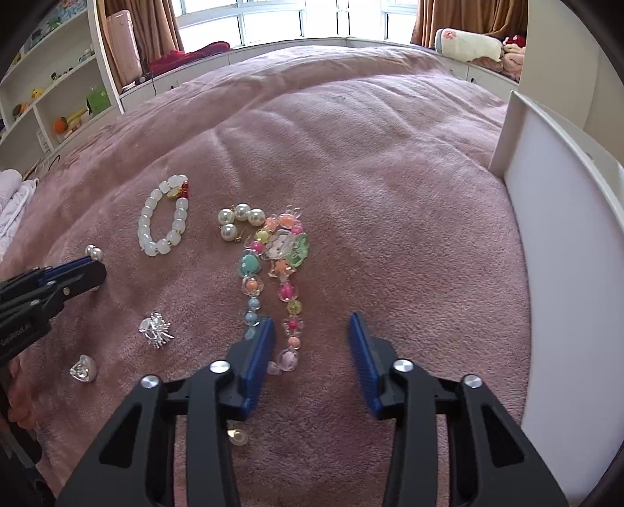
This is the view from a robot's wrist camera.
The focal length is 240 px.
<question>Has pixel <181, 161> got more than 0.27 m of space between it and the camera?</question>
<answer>No</answer>
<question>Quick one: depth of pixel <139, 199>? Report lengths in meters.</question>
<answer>~0.170 m</answer>
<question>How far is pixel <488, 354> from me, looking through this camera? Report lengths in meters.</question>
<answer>~0.100 m</answer>
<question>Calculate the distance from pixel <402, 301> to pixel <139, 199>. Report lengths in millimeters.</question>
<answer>~223 mm</answer>
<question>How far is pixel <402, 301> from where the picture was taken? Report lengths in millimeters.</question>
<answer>~122 mm</answer>
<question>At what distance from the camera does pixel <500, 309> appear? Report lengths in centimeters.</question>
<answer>~11.2 cm</answer>
